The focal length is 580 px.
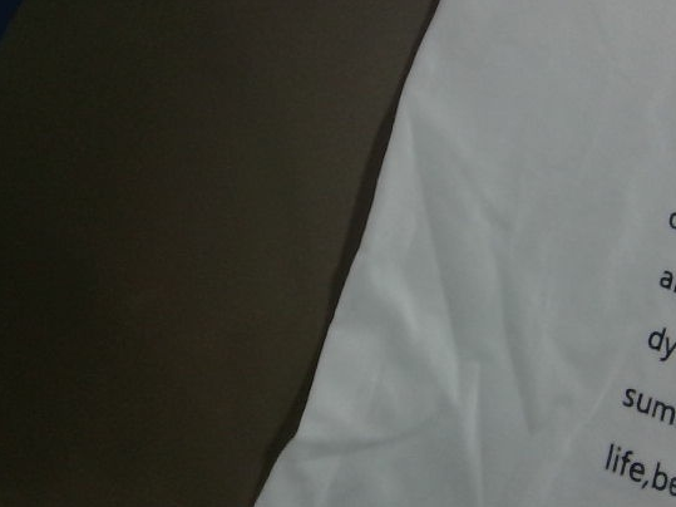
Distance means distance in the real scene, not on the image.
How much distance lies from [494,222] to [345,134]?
0.06m

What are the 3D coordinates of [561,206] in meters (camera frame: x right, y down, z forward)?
(0.080, -0.017, 0.210)

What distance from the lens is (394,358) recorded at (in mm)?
184

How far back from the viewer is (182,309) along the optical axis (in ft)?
0.54

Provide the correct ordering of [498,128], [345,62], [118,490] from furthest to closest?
[498,128]
[345,62]
[118,490]

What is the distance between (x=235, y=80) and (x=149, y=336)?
7.9cm

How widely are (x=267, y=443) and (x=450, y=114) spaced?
12.3 centimetres

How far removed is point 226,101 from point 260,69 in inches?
0.58

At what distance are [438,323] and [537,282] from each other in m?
0.04

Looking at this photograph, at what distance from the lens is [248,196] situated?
172 mm

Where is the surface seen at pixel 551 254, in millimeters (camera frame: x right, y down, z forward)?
(75, 0, 207)

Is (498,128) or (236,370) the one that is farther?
(498,128)

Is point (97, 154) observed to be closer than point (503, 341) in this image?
Yes

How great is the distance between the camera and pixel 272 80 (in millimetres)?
179

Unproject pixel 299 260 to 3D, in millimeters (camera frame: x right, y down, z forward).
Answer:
(-12, 2, 174)

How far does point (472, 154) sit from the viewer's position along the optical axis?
20.3cm

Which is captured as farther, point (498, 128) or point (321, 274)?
point (498, 128)

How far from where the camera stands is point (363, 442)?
18.0 centimetres

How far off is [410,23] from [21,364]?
0.517ft

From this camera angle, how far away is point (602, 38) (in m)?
0.22

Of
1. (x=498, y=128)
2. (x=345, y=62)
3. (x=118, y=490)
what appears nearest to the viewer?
(x=118, y=490)

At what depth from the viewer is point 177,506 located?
0.16 m

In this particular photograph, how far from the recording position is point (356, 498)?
180 millimetres
